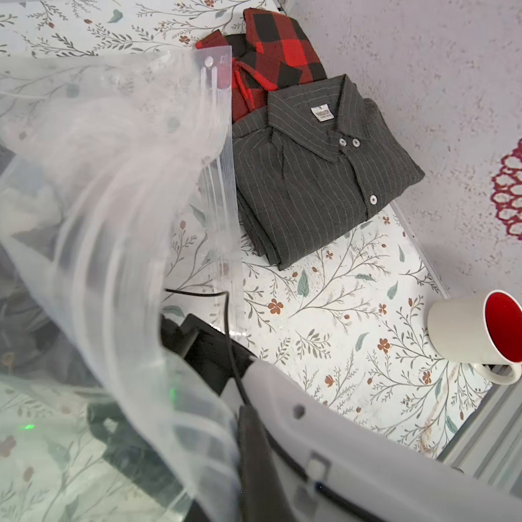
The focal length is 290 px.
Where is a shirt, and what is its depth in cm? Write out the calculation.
Pixel: (319, 172)
Opposite edges: (267, 106), (351, 228)
Apparent span = √((351 - 267)² + (228 - 106)²) = 148 px
True span ≈ 18.2 cm
Distance from the camera = focal length · true span / apparent span = 290 · 18.2 / 148 = 35.7 cm
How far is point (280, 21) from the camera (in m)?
0.444
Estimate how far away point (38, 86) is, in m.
0.324
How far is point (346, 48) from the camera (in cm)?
50.7
